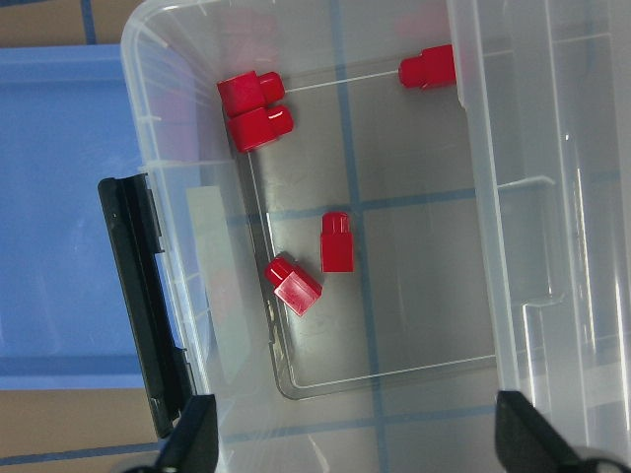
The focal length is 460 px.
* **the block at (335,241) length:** 58 mm
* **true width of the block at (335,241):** 31 mm
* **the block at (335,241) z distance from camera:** 434 mm
